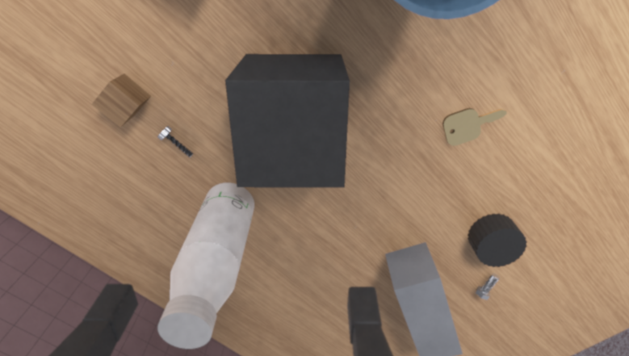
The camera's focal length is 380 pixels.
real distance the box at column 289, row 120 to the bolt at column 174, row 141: 12.2 centimetres
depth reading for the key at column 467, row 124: 29.5 centimetres
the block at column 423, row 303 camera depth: 32.7 centimetres
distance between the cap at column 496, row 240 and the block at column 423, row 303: 8.3 centimetres
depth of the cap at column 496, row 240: 32.4 centimetres
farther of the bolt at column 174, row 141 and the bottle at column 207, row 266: The bolt
